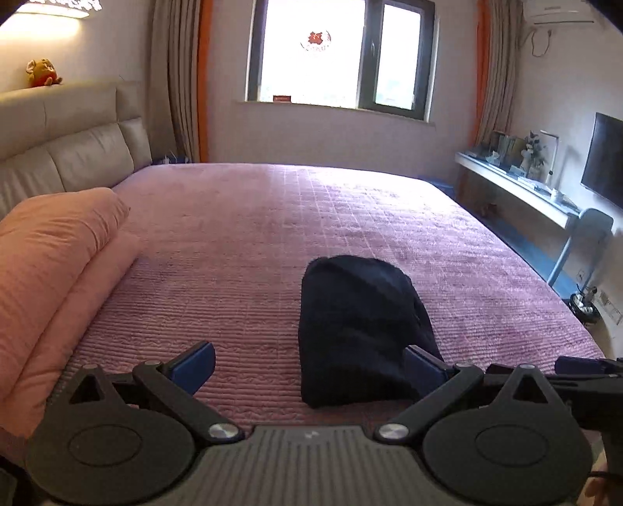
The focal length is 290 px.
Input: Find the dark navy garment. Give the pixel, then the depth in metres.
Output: (360,331), 0.49 m
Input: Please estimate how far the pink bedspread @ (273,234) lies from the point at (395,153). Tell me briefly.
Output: Just about 1.66 m.
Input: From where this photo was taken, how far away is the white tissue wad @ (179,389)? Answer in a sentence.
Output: I don't see the white tissue wad anywhere in the frame.
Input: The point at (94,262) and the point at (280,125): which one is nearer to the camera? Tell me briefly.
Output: The point at (94,262), I think.
